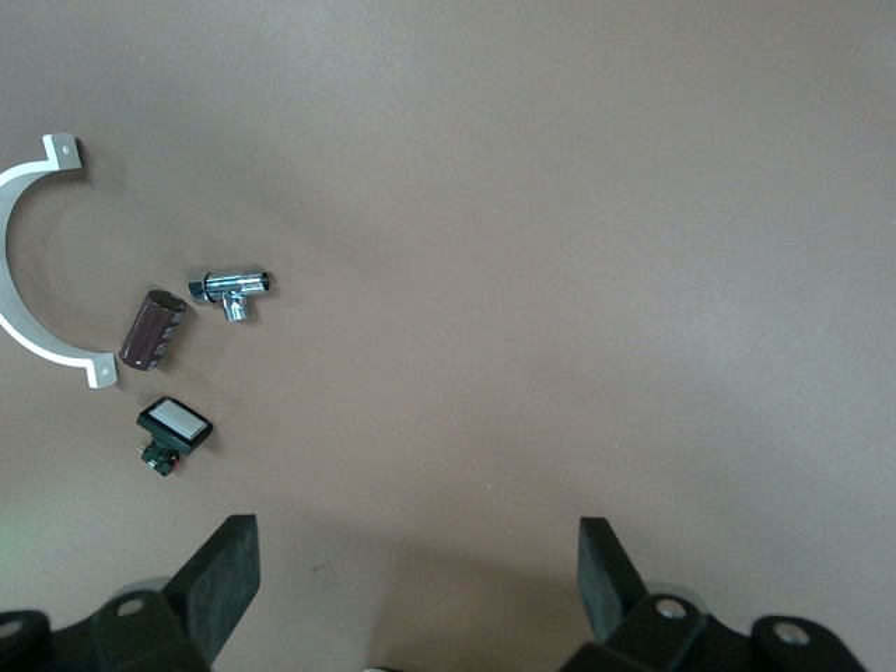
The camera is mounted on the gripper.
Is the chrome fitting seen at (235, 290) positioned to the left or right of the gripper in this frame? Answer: Left
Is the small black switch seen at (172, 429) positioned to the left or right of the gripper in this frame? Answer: Left
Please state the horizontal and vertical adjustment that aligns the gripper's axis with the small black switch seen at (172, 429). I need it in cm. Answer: 21.8 cm left / 3.3 cm down
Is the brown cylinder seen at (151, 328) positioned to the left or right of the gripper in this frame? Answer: Left
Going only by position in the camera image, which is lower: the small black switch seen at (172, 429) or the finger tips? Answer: The finger tips
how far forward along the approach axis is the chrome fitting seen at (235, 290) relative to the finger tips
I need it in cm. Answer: Around 26.1 cm
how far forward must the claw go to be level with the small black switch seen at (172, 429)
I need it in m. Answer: Around 0.274 m
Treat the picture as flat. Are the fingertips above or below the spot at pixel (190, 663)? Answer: Above
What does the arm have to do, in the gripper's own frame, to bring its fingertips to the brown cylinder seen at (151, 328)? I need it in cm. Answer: 22.8 cm left / 5.0 cm up / 26.7 cm forward
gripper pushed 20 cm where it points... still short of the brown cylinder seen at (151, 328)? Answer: Yes
